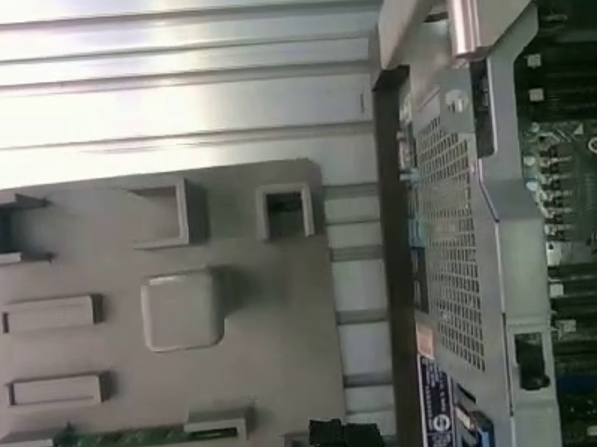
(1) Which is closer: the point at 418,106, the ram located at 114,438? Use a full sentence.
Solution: Measured from the camera, the closer of the point at 418,106 and the ram located at 114,438 is the point at 418,106.
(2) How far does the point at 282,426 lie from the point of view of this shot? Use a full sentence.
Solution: Looking through the camera, the point at 282,426 is about 36.0 centimetres away.
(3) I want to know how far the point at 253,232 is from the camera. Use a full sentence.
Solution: The camera is separated from the point at 253,232 by 36.4 centimetres.
